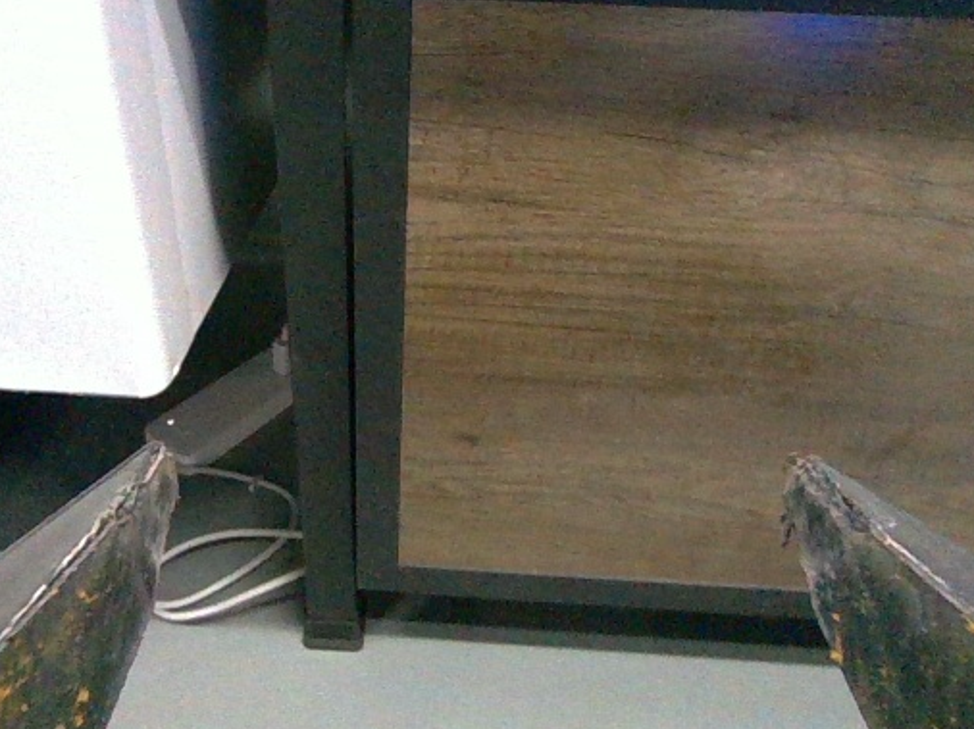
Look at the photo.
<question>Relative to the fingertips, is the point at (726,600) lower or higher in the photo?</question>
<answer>lower</answer>
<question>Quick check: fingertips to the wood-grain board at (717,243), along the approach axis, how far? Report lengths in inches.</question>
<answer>11.1 in</answer>
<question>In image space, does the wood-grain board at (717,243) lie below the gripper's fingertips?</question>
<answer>no</answer>
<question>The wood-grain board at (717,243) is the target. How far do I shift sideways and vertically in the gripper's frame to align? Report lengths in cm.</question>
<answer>15.0 cm to the right / 9.7 cm down</answer>
